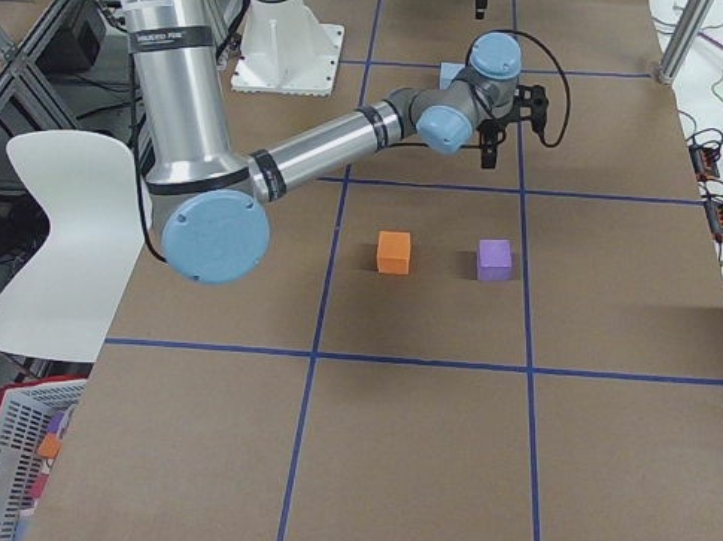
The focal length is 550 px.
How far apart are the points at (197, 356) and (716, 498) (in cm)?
91.6
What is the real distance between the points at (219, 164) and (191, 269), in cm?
12.1
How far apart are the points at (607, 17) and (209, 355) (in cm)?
136.7
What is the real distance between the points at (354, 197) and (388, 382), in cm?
41.9
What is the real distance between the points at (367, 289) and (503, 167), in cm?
42.9
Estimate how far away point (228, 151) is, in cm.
64.6
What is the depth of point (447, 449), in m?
0.926
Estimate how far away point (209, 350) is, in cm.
102.3
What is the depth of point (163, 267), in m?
1.120
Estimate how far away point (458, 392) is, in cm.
98.2
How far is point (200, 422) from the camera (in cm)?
95.1
